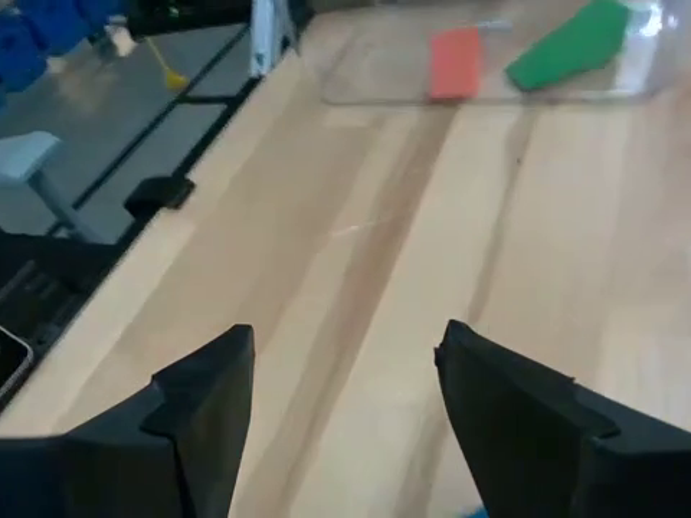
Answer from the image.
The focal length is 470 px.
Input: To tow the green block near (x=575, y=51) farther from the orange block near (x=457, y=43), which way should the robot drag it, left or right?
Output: right
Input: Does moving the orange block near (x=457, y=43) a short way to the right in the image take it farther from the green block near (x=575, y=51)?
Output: no
